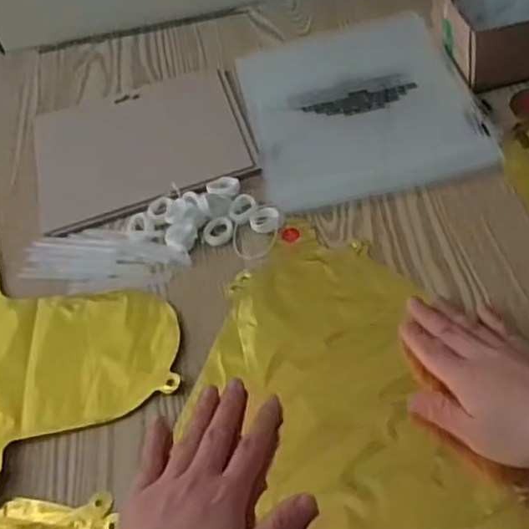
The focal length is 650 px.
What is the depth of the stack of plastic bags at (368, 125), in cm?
64.2
